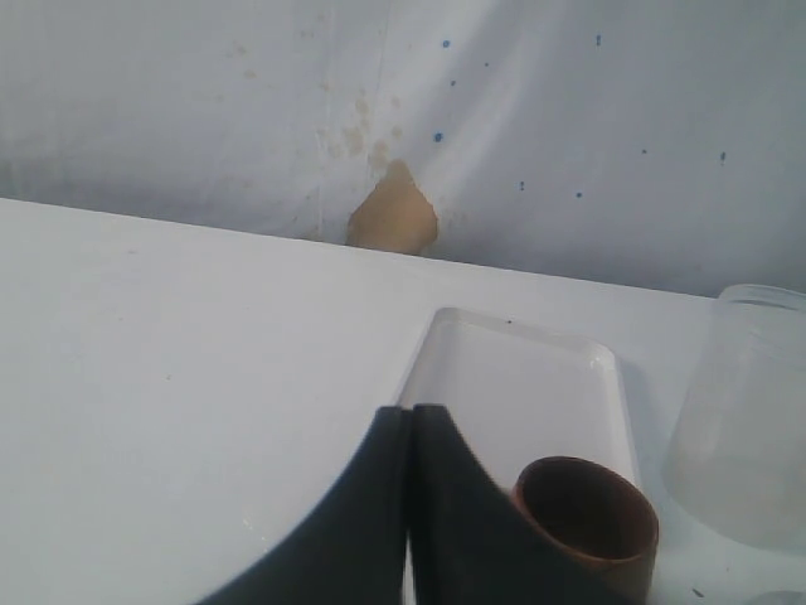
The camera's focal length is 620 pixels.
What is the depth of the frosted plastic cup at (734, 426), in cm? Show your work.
True size ~ 16.3 cm
Endpoints: (734, 286), (734, 538)
Size in the image = 538 - 286 = 252 px
Distance from the camera = focal length * true size / size in the image = 620 * 16.3 / 252 = 40.1 cm
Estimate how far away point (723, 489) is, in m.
0.396
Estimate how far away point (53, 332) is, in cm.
50.8
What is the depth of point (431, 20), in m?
0.679
